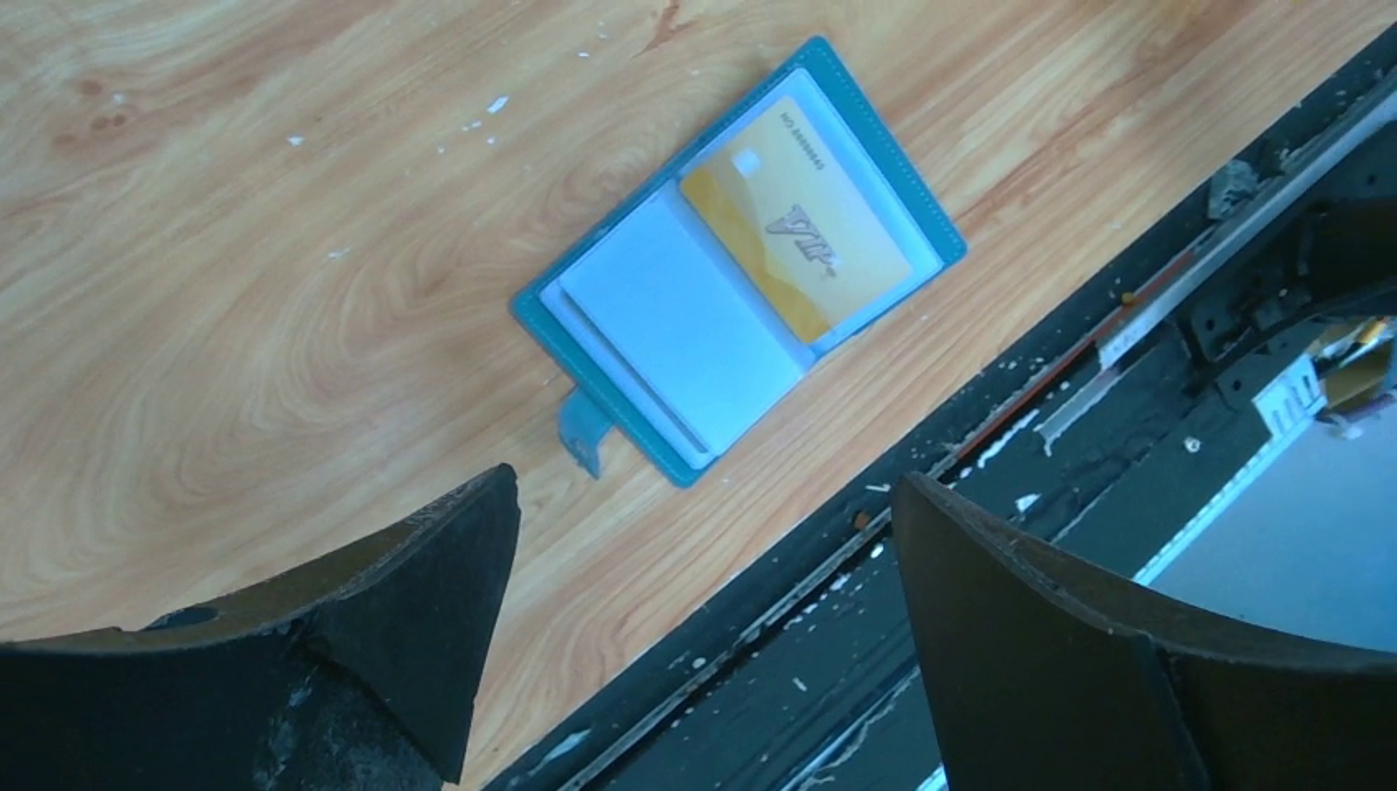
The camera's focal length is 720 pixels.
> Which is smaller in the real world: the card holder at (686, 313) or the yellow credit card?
The yellow credit card
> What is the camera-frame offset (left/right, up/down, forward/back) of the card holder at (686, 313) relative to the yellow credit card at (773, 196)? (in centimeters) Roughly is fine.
3 cm to the left, 4 cm down, 1 cm forward
